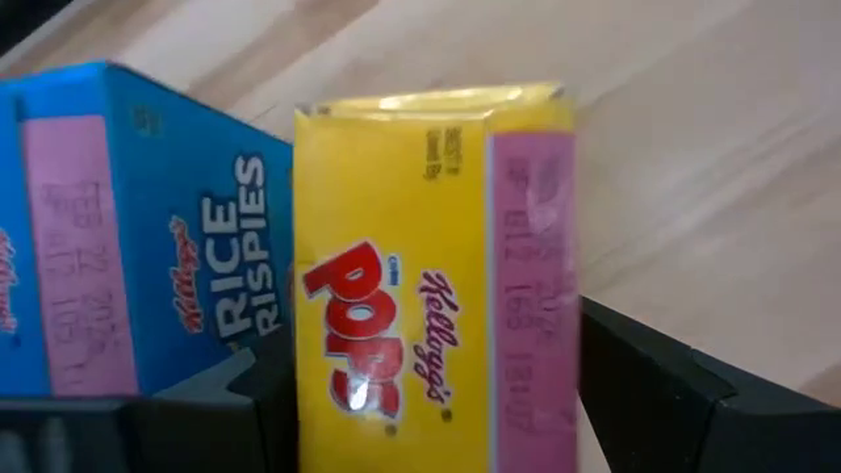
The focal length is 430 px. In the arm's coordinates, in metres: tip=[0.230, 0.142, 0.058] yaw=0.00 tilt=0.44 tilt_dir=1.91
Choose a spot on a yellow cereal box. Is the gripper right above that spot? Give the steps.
Yellow cereal box: pixel (436, 291)
Where the gripper would land: (462, 313)
Offset right in the image ~ -0.001 m
Offset up in the image ~ 0.009 m
Image right, in the arm's axes = (cos(yaw), sin(yaw)) = (cos(0.00), sin(0.00)) = (1.000, 0.000)
Image up, in the arm's axes = (-sin(yaw), cos(yaw)) = (0.000, 1.000)
Move = offset right * image right + offset up * image up = -0.001 * (1.000, 0.000) + 0.009 * (0.000, 1.000) = (-0.001, 0.009) m
New position = tip + move = (0.230, 0.142) + (-0.001, 0.009) = (0.229, 0.151) m
Length of the move = sqrt((-0.001)**2 + 0.009**2) = 0.009 m
Lined up (within 0.02 m)? 0.009 < 0.02, so yes
